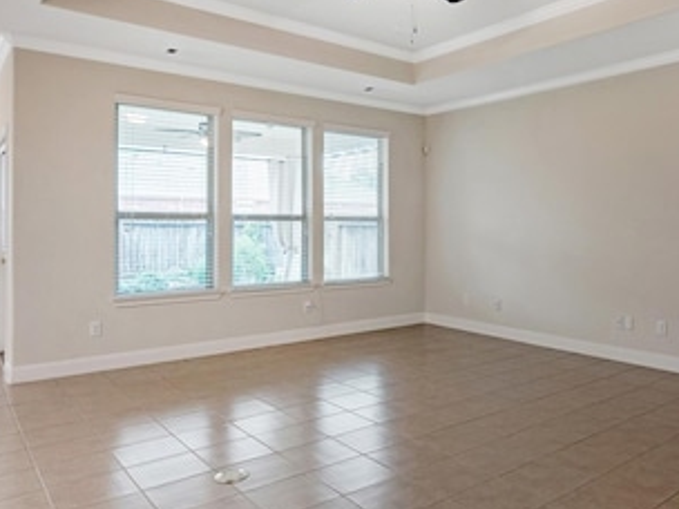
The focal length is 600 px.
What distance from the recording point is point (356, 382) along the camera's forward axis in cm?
490

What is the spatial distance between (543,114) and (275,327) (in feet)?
11.6

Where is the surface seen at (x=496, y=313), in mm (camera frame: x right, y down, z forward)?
(1794, 653, 6509)

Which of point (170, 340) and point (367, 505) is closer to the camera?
point (367, 505)

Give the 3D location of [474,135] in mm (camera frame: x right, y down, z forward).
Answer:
(1606, -1401, 6712)

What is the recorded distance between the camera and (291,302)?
21.5 feet

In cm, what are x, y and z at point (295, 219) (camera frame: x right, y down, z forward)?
(-40, -39, 664)

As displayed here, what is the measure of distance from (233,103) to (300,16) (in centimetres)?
132

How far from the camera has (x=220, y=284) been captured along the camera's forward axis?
6113 mm

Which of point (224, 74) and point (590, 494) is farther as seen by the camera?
point (224, 74)

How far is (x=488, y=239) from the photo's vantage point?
6.59m

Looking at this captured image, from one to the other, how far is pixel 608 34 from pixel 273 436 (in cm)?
366

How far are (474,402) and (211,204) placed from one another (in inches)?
128

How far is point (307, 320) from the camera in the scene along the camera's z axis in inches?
262

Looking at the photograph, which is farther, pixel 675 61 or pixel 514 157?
pixel 514 157

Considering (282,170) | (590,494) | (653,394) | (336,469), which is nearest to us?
(590,494)

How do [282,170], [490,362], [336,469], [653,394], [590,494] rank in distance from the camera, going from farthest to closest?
[282,170]
[490,362]
[653,394]
[336,469]
[590,494]

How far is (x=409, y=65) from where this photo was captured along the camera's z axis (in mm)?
6056

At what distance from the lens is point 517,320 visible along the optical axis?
6.26 m

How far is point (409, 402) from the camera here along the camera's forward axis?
14.1 ft

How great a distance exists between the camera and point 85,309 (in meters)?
5.54

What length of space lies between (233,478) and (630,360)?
3649mm

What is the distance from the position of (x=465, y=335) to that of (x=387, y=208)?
1.78 metres
